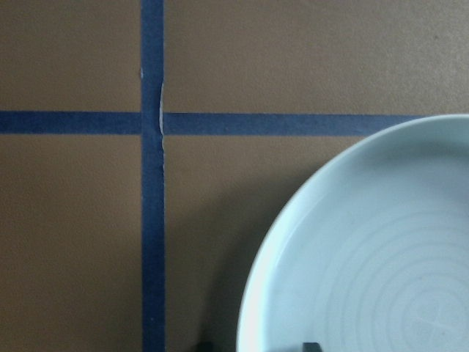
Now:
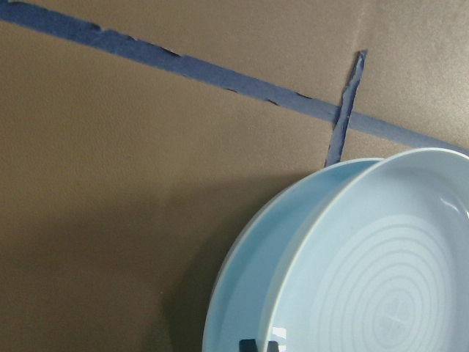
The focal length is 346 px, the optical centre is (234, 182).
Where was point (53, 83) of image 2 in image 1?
out of view
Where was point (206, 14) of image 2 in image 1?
out of view
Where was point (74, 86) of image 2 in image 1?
out of view
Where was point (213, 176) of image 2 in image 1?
out of view
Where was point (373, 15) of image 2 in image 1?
out of view
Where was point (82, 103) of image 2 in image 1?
out of view
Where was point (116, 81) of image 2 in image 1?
out of view
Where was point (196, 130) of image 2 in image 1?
out of view
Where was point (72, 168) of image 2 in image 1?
out of view
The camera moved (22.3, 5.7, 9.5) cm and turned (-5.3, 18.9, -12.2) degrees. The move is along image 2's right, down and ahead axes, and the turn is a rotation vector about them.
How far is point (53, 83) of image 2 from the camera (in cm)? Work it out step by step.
Match in image 1: out of view, so can't triangulate
Depth: about 14.1 cm
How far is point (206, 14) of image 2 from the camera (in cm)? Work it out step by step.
Match in image 1: out of view, so can't triangulate
Depth: about 16.0 cm
